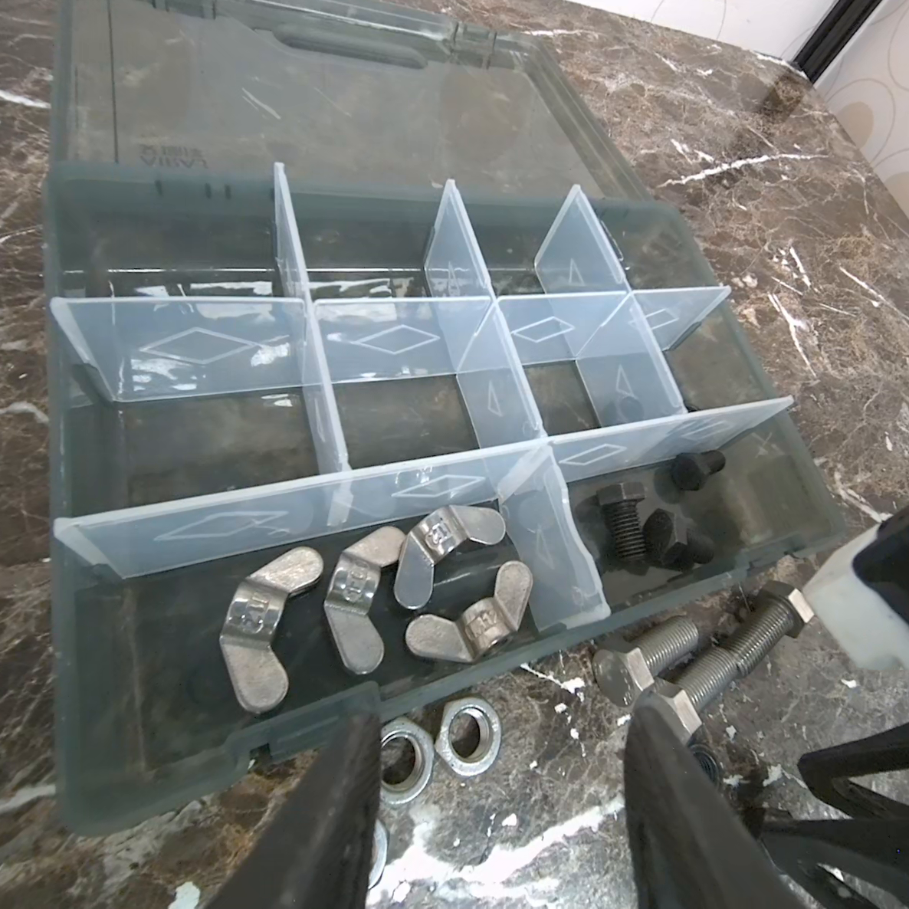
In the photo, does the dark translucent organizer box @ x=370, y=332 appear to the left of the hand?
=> yes
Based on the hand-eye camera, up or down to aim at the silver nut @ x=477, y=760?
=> down
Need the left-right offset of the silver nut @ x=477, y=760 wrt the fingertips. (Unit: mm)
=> 7 mm to the left
